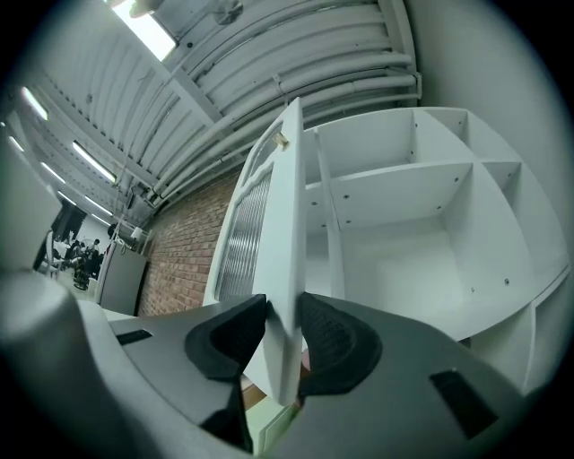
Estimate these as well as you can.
> How much distance separates the camera from pixel <375, 288>? No need to be exact. Answer in a sentence.
The z-distance from the camera to pixel <375, 288> is 35 cm.
> Estimate the distance between the camera and pixel <325, 268>. No need to be exact. Answer in a sentence.
The camera depth at pixel <325, 268> is 44 cm.
> How much further from the lens than pixel <316, 264> is pixel <177, 152>? No need to be exact. Answer in a sentence.
The front-to-back separation from pixel <316, 264> back to pixel <177, 152> is 108 cm.
> what's the gap in depth from pixel <369, 152> to pixel <207, 192>
No need to be exact. Answer in a sentence.
The additional distance from the camera to pixel <207, 192>, beyond pixel <369, 152>, is 89 cm.
> Check whether the distance from the camera to pixel <169, 229> is below 90 cm. True or false?
False.
